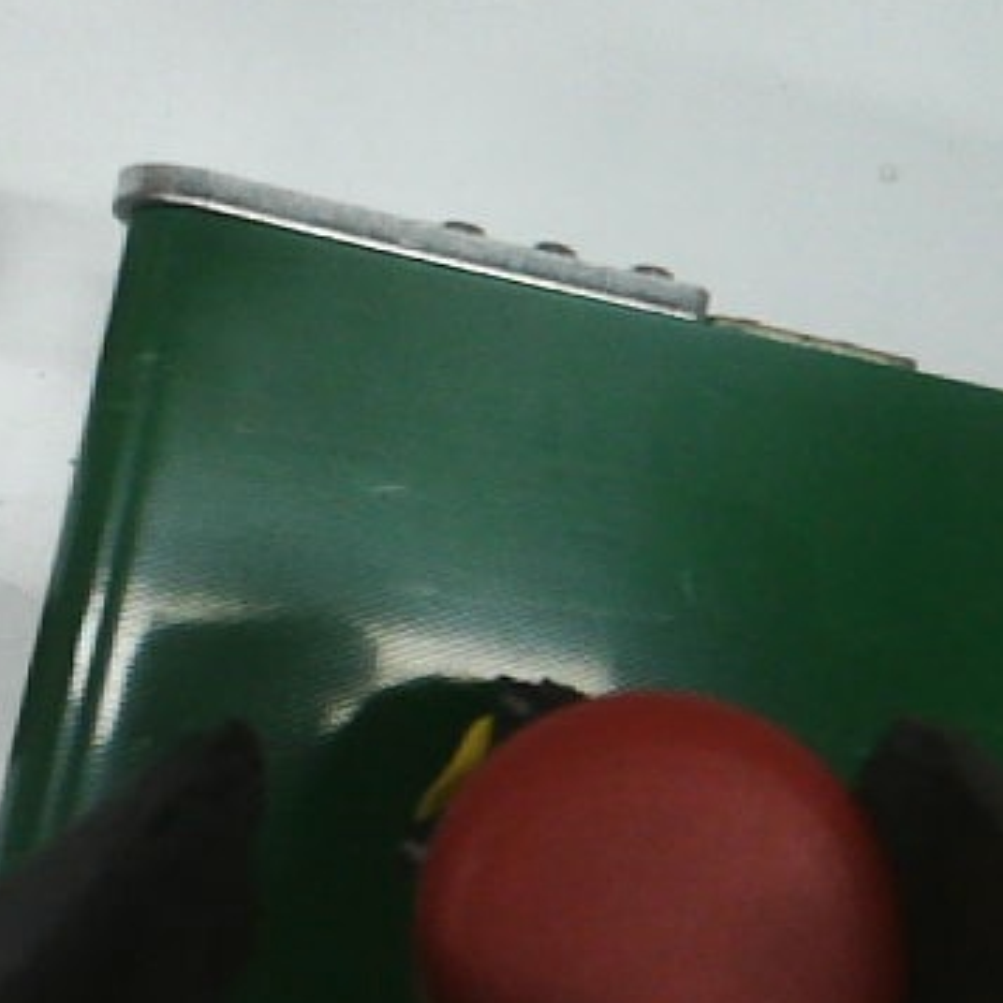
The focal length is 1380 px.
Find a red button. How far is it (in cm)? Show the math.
Position in the image: (664, 973)
Edge pixels: (425, 995), (891, 902)
Apparent span = sqrt((891 - 425)^2 + (995 - 902)^2) = 475 px
Actual span ≈ 3.8 cm
Distance from the camera = focal length * actual span / apparent span = 1380 * 3.8 / 475 = 11.0 cm
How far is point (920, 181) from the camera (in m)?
0.289
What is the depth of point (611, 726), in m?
0.117
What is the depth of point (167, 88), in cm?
25.9
